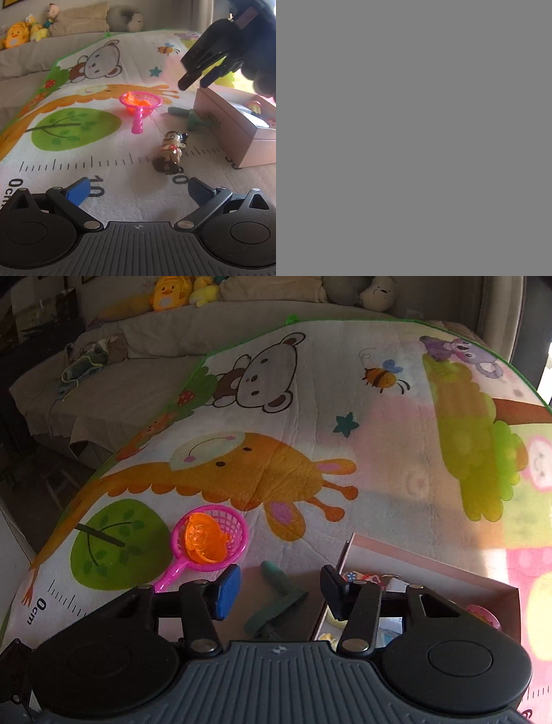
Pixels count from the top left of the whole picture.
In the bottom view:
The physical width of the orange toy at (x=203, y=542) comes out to 47 mm.
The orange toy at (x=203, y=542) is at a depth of 258 mm.
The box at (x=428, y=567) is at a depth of 200 mm.
